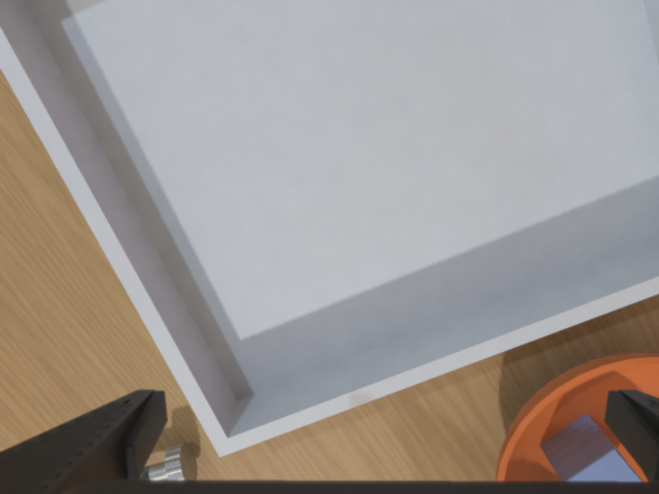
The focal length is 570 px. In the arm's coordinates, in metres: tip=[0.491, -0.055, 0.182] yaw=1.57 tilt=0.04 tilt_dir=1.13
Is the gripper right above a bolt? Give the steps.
Bolt: pixel (173, 465)
Going straight down, the gripper lands at: (356, 258)
Offset right in the image: about -0.079 m
Offset up in the image: about -0.087 m
Image right, in the arm's axes = (cos(yaw), sin(yaw)) = (cos(1.57), sin(1.57)) = (0.001, 1.000)
Image up, in the arm's axes = (-sin(yaw), cos(yaw)) = (-1.000, 0.001)
Move = offset right * image right + offset up * image up = -0.079 * (0.001, 1.000) + (-0.087) * (-1.000, 0.001) = (0.087, -0.079) m
Goal = tip + move = (0.491, -0.055) + (0.087, -0.079) = (0.578, -0.134) m
Distance to move = sqrt(0.087^2 + (-0.079)^2) = 0.118 m
Lined up (within 0.02 m)? 0.118 >= 0.02, so no
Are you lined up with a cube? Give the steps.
Cube: pixel (586, 455)
Going straight down, the gripper lands at: (356, 258)
Offset right in the image: about 0.094 m
Offset up in the image: about -0.080 m
Image right, in the arm's axes = (cos(yaw), sin(yaw)) = (cos(1.57), sin(1.57)) = (0.001, 1.000)
Image up, in the arm's axes = (-sin(yaw), cos(yaw)) = (-1.000, 0.001)
Move = offset right * image right + offset up * image up = 0.094 * (0.001, 1.000) + (-0.080) * (-1.000, 0.001) = (0.080, 0.094) m
Goal = tip + move = (0.491, -0.055) + (0.080, 0.094) = (0.571, 0.039) m
Distance to move = sqrt(0.080^2 + 0.094^2) = 0.123 m
Lined up (within 0.02 m)? 0.123 >= 0.02, so no
